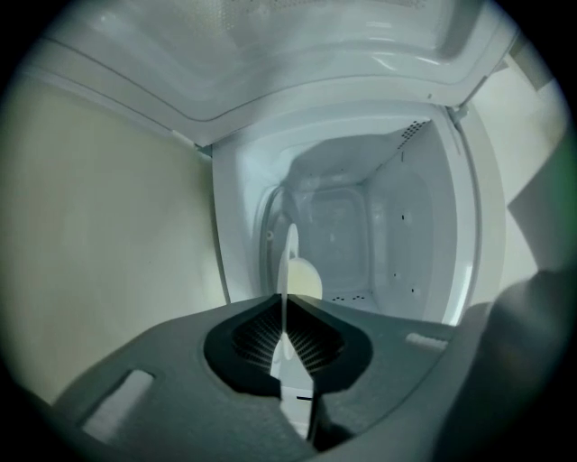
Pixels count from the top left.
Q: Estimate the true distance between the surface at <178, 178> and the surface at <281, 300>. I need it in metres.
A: About 0.135 m
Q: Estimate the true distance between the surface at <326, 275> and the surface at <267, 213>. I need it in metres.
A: About 0.275 m
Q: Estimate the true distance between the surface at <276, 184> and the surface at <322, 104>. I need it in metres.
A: About 0.126 m
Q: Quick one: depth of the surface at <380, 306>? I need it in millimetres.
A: About 241 mm
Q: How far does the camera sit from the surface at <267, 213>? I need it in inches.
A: About 5.8 in
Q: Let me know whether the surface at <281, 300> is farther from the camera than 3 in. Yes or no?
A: Yes
